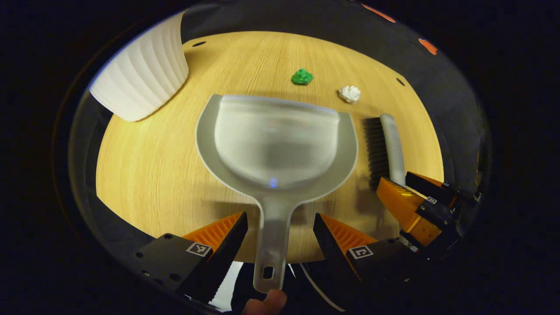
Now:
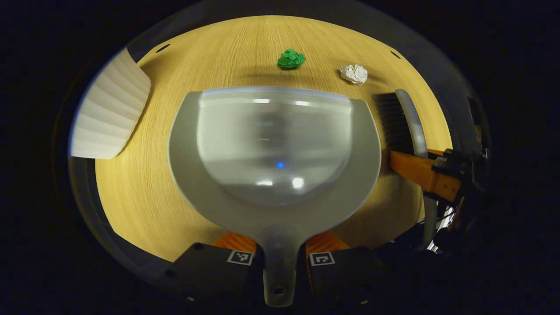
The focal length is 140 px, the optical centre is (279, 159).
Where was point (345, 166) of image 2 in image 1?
[340, 159]
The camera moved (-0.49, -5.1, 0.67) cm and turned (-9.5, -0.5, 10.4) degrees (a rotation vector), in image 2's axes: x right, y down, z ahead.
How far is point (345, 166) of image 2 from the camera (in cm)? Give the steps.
Same point in image 1: (340, 159)
Lens distortion: small
Corrected for the turn = (340, 159) rotated by (9.5, 0.5, -10.4) degrees = (340, 124)
Disparity in y = 124 - 166 = -42 px
Pixels from centre = 124 - 159 = -35 px
Depth = (focal length * move down - pixels from centre * move ahead) / disparity = (140 * (-5.1) - (-35) * 0.67) / (-42) = (-714 - (-23.45)) / (-42) = -690.55 / (-42) = 16.4 cm
